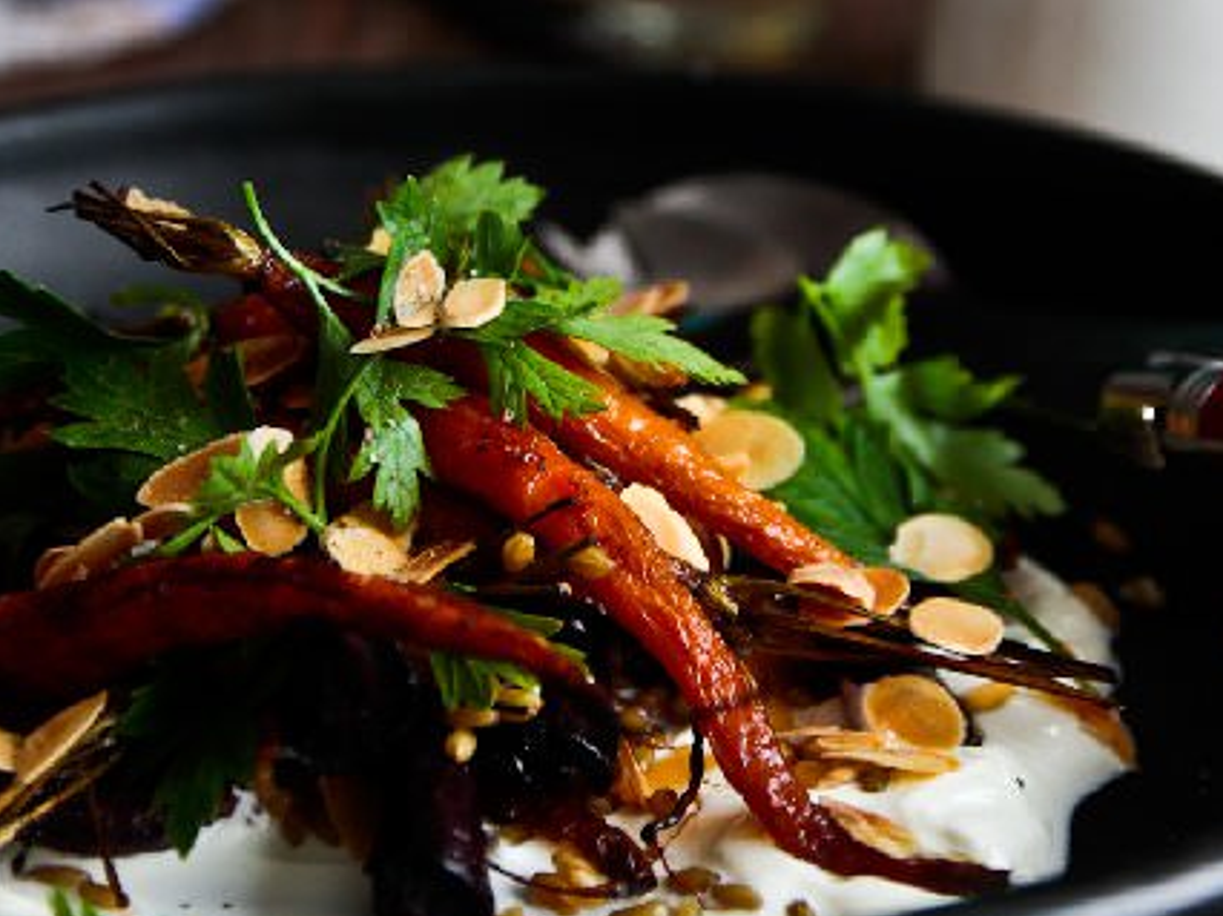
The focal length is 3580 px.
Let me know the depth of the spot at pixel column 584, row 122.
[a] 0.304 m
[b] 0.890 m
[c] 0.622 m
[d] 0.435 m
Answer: c
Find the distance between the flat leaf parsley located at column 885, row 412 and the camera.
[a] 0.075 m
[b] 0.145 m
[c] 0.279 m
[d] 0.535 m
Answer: d
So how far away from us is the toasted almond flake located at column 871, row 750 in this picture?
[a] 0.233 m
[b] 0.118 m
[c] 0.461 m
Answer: c
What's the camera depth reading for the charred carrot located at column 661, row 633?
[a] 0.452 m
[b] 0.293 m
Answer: a
